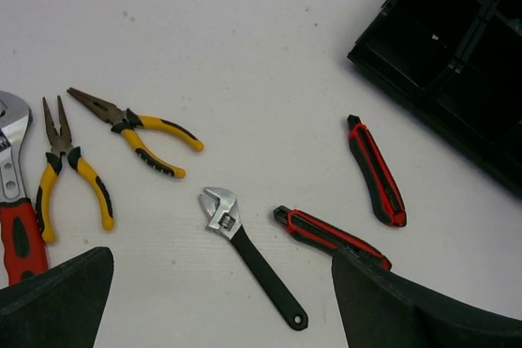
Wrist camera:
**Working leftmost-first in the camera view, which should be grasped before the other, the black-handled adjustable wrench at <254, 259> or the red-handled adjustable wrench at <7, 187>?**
the red-handled adjustable wrench

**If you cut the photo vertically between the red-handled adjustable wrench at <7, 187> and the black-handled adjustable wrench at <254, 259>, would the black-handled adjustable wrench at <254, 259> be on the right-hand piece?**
yes

